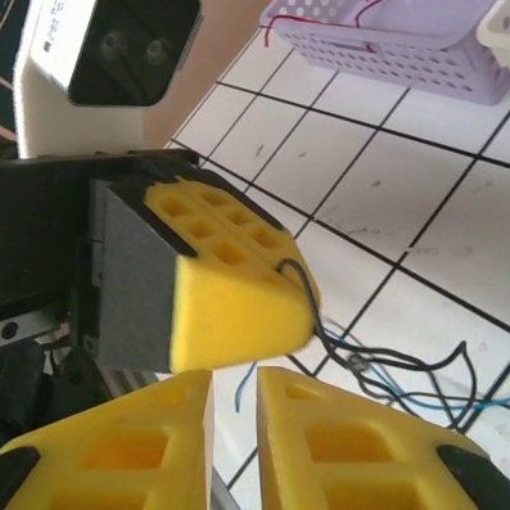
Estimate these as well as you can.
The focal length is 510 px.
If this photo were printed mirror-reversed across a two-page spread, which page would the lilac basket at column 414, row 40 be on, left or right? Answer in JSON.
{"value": "left"}
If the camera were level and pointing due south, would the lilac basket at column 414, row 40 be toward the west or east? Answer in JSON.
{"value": "west"}
